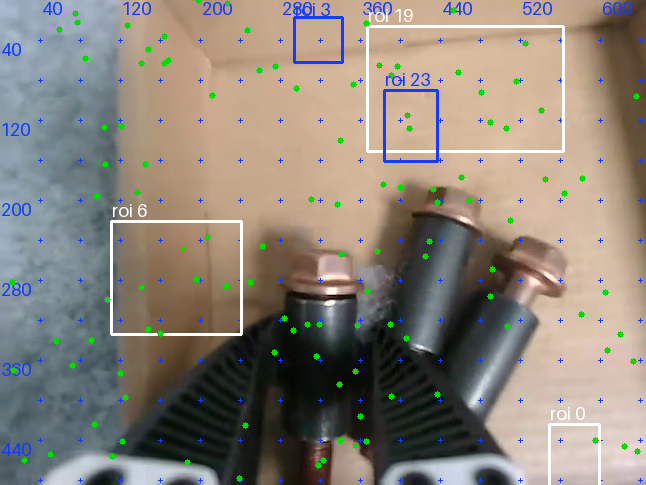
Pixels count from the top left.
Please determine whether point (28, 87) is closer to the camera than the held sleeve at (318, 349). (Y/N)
N
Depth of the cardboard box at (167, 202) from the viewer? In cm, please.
11.3 cm
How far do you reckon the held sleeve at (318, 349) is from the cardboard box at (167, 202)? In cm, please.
5.2 cm
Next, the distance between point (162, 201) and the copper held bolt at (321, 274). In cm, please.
4.2 cm
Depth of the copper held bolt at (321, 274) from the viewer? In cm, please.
10.8 cm
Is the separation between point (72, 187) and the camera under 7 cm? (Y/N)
N
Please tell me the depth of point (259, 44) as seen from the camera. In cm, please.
14.1 cm
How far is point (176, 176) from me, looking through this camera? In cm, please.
11.9 cm
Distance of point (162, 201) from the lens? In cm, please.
11.0 cm
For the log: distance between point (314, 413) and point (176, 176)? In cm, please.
6.9 cm
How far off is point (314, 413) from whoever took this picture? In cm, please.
10.8 cm
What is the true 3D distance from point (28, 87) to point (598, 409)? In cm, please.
20.4 cm
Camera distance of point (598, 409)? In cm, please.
12.7 cm
